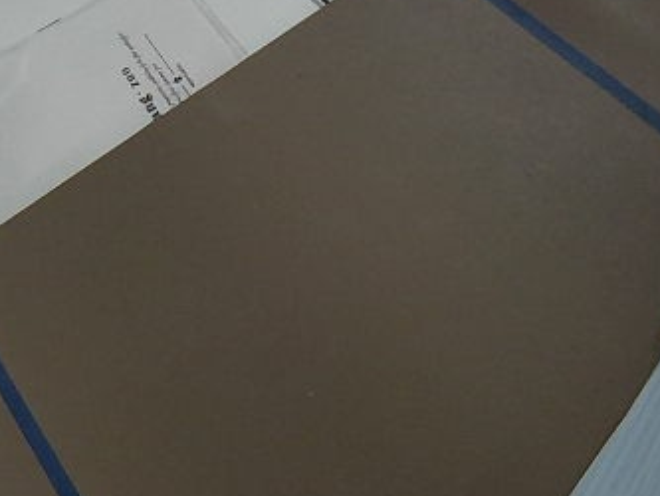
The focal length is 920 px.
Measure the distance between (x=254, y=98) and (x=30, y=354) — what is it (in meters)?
0.221

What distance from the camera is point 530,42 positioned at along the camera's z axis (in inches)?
24.02

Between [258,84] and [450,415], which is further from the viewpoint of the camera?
[258,84]

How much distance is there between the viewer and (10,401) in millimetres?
528

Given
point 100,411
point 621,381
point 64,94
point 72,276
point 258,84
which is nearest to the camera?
point 621,381

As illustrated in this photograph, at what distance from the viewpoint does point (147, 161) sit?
0.605 meters

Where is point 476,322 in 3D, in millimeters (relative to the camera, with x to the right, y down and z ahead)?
(81, 41, 514)

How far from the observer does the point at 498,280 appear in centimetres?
52.6

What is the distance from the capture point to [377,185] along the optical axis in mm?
570

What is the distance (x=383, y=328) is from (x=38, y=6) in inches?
20.29

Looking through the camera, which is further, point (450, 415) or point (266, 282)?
point (266, 282)

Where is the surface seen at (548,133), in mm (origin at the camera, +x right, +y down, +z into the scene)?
(130, -68, 572)

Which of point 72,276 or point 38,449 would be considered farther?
point 72,276

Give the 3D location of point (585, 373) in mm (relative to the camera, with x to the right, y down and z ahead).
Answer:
(134, 66, 490)

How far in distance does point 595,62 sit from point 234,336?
28.2 cm

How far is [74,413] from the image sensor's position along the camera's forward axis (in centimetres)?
51.8

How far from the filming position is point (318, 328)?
52.6cm

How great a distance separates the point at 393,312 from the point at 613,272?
0.399ft

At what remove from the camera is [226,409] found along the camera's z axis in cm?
50.7

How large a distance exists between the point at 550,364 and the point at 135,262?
0.829 ft

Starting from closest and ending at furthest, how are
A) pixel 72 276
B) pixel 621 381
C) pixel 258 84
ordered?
pixel 621 381 < pixel 72 276 < pixel 258 84

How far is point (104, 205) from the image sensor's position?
0.592 metres

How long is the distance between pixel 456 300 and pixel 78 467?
232 mm
